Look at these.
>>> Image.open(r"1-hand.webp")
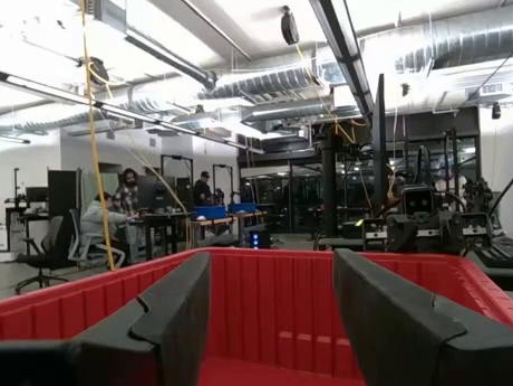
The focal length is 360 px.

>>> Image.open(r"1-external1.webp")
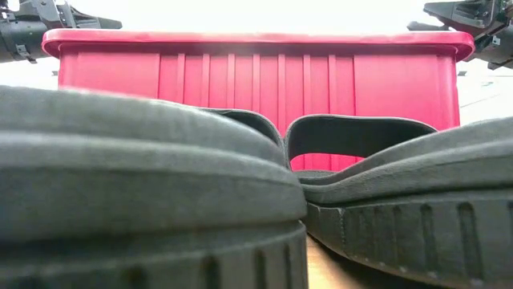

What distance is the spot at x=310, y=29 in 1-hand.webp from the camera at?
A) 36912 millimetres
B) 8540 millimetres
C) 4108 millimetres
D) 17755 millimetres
C) 4108 millimetres
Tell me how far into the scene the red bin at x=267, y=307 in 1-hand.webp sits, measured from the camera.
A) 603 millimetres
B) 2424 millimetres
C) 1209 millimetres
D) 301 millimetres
A) 603 millimetres
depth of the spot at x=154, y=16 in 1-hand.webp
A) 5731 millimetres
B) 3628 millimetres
B) 3628 millimetres
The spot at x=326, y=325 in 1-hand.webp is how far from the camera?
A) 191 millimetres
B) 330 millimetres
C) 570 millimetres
C) 570 millimetres
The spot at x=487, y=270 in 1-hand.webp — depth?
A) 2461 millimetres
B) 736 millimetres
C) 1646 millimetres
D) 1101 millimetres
D) 1101 millimetres
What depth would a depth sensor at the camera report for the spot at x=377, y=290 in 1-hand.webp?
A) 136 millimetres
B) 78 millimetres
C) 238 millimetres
B) 78 millimetres
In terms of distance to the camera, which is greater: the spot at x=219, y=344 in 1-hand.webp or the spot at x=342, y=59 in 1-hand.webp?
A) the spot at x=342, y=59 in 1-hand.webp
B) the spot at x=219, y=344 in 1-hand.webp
A) the spot at x=342, y=59 in 1-hand.webp
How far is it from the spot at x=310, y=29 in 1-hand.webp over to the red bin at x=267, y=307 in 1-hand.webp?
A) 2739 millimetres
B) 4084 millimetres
B) 4084 millimetres
